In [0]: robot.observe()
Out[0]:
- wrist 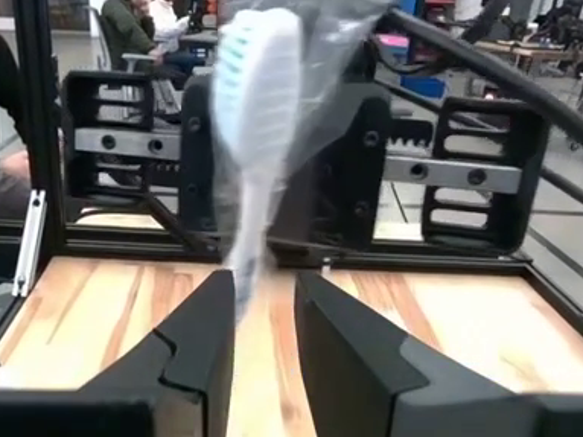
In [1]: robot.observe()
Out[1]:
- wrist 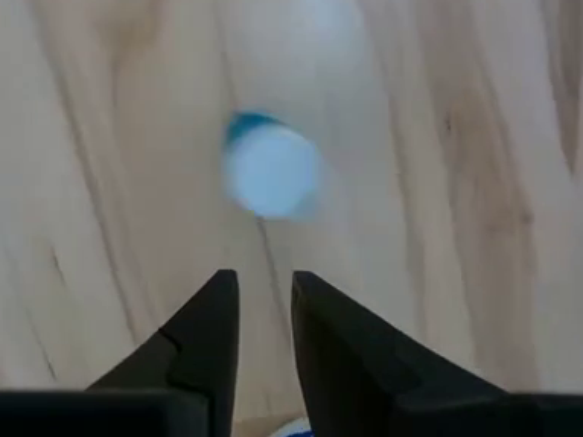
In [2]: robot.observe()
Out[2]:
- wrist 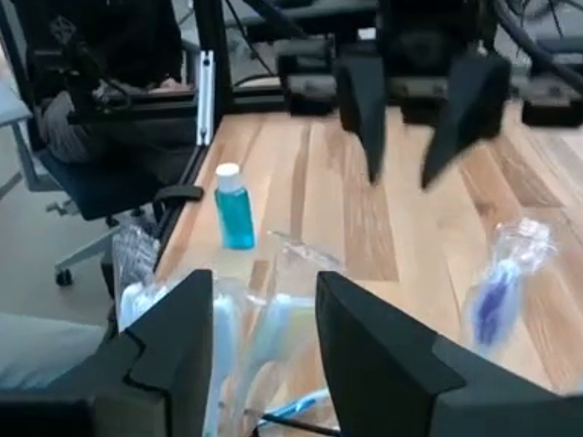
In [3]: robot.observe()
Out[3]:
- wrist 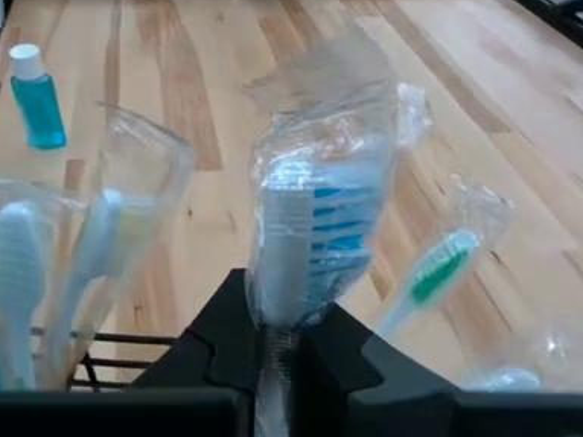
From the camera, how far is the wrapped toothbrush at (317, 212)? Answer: around 81 mm
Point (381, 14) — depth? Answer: around 705 mm
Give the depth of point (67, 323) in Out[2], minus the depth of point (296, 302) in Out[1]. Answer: 712 mm
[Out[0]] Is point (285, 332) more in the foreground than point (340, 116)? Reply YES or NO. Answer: NO
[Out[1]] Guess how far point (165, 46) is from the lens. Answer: around 196 mm
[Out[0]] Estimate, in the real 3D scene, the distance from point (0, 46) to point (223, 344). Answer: around 1753 mm
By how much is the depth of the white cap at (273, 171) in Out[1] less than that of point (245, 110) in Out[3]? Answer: 377 mm
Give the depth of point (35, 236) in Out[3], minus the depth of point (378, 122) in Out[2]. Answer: -174 mm
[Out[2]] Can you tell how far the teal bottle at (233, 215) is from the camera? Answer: around 490 mm
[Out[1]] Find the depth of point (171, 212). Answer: around 211 mm
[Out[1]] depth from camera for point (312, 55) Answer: around 200 mm
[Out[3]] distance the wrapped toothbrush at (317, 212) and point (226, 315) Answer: around 22 mm
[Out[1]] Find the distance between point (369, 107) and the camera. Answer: around 206 mm
